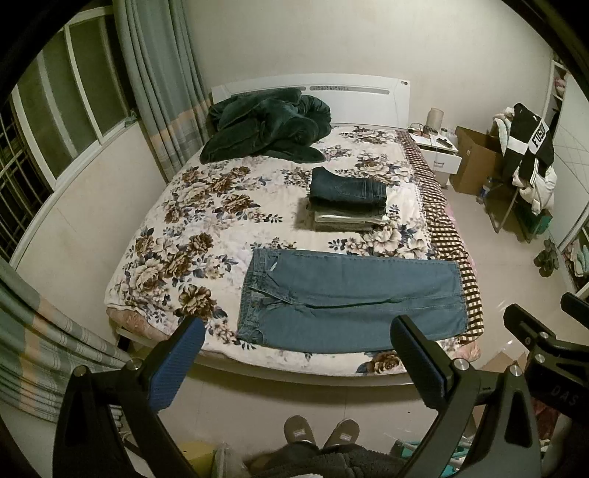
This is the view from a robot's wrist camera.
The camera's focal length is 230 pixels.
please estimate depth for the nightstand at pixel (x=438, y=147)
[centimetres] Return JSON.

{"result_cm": 151.2}

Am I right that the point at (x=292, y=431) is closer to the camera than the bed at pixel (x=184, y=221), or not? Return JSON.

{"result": true}

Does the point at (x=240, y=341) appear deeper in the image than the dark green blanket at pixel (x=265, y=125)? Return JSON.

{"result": false}

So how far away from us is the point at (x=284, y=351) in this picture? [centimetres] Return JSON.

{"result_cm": 68.7}

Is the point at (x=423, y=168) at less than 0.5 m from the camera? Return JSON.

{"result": false}

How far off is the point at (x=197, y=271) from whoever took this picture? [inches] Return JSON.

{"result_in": 34.5}

